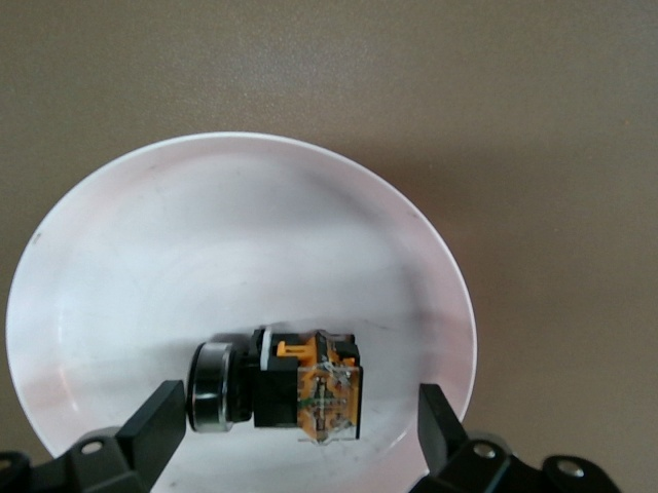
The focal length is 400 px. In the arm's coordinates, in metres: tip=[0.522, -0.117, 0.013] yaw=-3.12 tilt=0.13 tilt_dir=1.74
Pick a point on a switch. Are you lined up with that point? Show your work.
Switch: at (276, 386)
Spot straight below the gripper: (305, 392)
Gap right in the picture ≈ -0.011 m
Gap up in the picture ≈ 0.011 m
Picture right, in the arm's axes = (cos(yaw), sin(yaw)) = (cos(-3.12), sin(-3.12)) = (-1.000, -0.022)
Picture up, in the arm's axes = (-sin(yaw), cos(yaw)) = (0.022, -1.000)
Move = gap right × picture right + gap up × picture up = -0.011 × (-1.000, -0.022) + 0.011 × (0.022, -1.000) = (0.011, -0.011) m
New position = tip + move = (0.522, -0.117) + (0.011, -0.011) = (0.533, -0.128) m
Distance to move = √(0.011² + (-0.011)²) = 0.016 m
Lined up (within 0.02 m)? 0.016 < 0.02, so yes
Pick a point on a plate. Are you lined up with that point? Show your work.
Plate: at (206, 235)
Spot straight below the gripper: (305, 392)
Gap right in the picture ≈ -0.040 m
Gap up in the picture ≈ 0.064 m
Picture right, in the arm's axes = (cos(yaw), sin(yaw)) = (cos(-3.12), sin(-3.12)) = (-1.000, -0.022)
Picture up, in the arm's axes = (-sin(yaw), cos(yaw)) = (0.022, -1.000)
Move = gap right × picture right + gap up × picture up = -0.040 × (-1.000, -0.022) + 0.064 × (0.022, -1.000) = (0.041, -0.063) m
New position = tip + move = (0.522, -0.117) + (0.041, -0.063) = (0.563, -0.180) m
Distance to move = √(0.041² + (-0.063)²) = 0.075 m
Lined up (within 0.02 m)? 0.075 ≥ 0.02, so no
